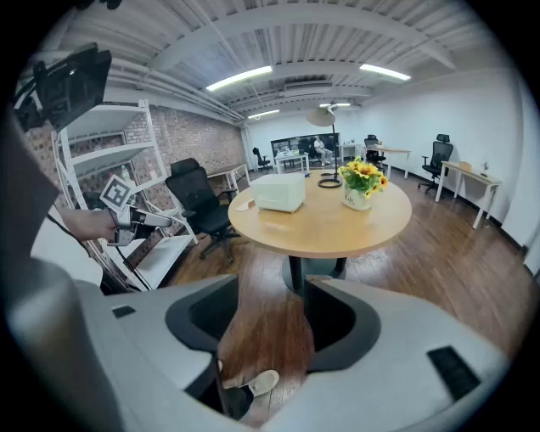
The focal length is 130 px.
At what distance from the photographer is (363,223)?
0.35 metres

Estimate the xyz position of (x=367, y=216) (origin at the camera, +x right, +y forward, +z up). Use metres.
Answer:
(0.334, 0.379, -0.002)

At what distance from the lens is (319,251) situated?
0.997ft

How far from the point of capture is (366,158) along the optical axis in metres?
3.25

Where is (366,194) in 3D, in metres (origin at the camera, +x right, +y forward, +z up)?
(0.311, 0.353, 0.067)

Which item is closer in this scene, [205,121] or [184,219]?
[184,219]

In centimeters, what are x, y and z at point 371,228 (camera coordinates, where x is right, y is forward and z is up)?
(30.2, 32.3, -4.0)

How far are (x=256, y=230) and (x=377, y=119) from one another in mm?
5648

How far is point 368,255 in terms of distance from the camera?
1006 millimetres

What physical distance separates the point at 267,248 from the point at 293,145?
19.843 ft

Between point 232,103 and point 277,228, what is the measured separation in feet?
16.62

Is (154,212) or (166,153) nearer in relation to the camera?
(154,212)

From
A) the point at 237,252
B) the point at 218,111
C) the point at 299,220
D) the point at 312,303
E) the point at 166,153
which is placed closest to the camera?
the point at 312,303

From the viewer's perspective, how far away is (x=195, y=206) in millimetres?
1328

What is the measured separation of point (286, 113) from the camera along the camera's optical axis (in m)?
4.44

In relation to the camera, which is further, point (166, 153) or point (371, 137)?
point (371, 137)

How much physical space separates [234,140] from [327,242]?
5.86 meters

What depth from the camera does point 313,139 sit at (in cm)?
507.5

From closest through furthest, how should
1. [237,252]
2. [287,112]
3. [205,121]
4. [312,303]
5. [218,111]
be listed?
[312,303] < [237,252] < [205,121] < [218,111] < [287,112]

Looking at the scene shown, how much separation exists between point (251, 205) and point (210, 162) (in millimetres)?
3287

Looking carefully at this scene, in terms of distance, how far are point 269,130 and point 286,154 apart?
10.511ft

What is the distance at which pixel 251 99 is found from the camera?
10.887 feet

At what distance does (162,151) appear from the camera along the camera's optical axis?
1.67 m
